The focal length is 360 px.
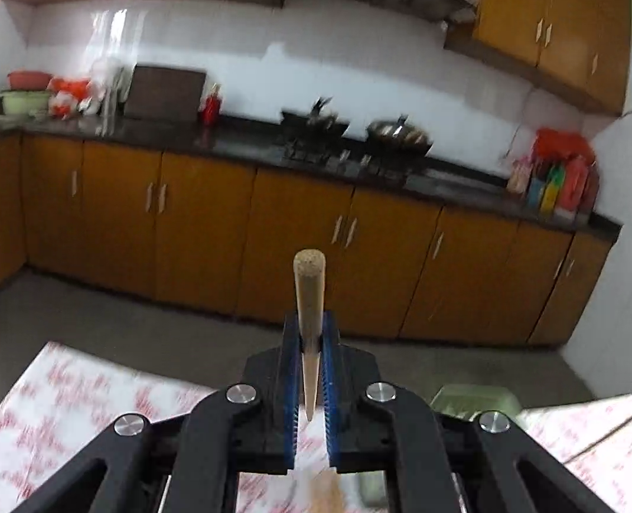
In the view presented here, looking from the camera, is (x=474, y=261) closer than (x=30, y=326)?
No

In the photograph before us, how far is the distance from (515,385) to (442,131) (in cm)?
140.3

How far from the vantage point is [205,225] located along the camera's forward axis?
1.407 metres

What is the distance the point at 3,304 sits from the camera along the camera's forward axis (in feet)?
3.888

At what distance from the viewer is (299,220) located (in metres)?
1.421

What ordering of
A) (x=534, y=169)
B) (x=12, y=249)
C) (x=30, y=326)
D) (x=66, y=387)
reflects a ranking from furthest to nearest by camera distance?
(x=534, y=169) > (x=12, y=249) > (x=30, y=326) > (x=66, y=387)

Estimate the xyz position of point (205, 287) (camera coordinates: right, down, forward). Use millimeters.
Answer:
(-478, 139, 1527)

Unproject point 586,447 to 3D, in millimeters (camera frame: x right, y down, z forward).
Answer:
(458, 336, 426)

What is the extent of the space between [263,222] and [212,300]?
433mm

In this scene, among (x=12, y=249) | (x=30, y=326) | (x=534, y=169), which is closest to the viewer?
(x=30, y=326)

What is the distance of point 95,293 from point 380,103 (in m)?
1.736

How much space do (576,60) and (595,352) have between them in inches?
63.46

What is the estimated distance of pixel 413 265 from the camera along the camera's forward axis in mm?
1529

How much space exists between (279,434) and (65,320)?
163.9cm

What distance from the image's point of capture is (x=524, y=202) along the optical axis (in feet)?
5.804

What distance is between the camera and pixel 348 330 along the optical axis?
5.429ft

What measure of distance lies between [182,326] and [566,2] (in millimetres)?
2518

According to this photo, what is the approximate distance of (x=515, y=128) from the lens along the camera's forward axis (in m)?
1.844

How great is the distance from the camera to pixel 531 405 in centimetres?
141.5

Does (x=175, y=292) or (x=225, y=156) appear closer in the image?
(x=225, y=156)

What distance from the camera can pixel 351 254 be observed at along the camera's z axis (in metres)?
1.491

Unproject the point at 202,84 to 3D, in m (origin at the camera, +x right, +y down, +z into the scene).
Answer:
(-0.581, -0.872, 1.653)
